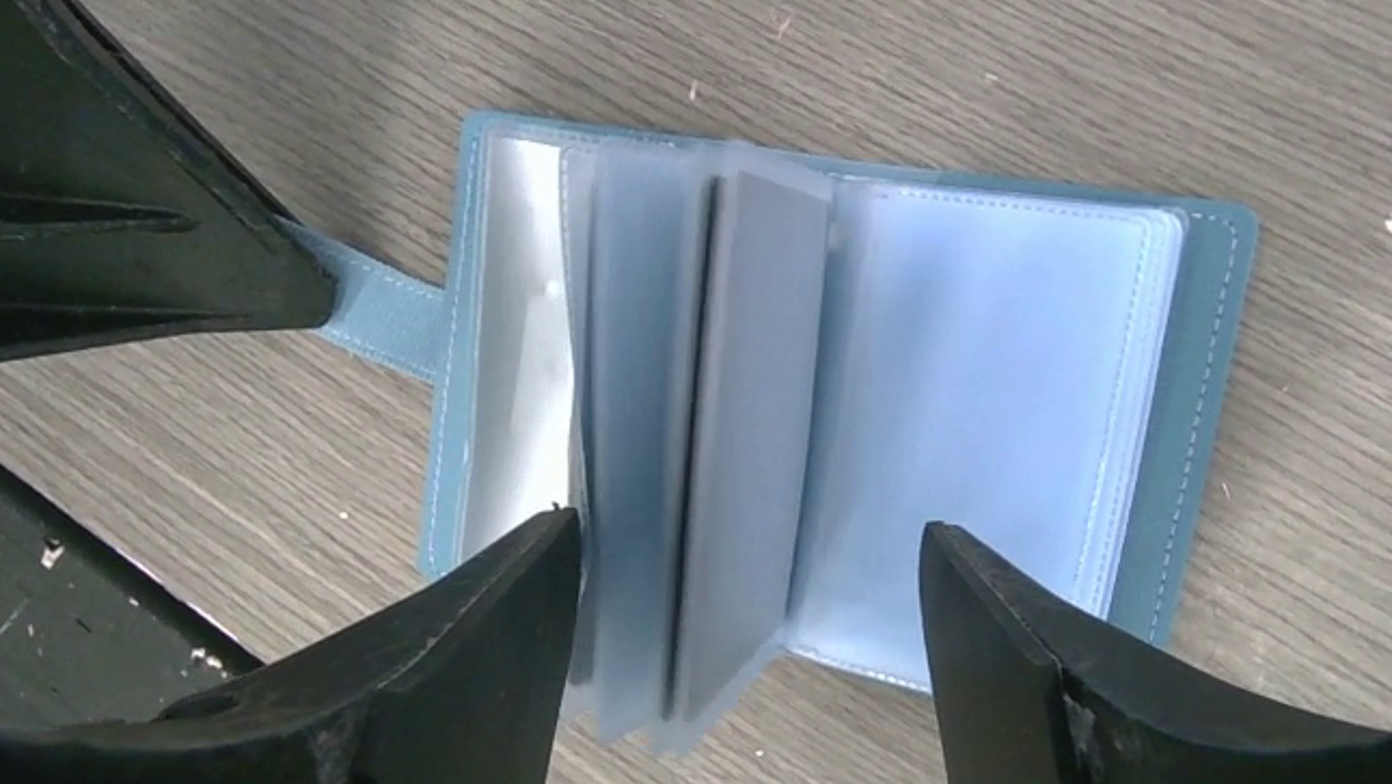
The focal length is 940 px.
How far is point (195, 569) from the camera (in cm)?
24.0
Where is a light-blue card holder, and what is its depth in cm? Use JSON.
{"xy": [778, 353], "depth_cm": 16.1}
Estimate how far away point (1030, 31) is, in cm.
18.0
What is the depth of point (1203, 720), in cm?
7.1
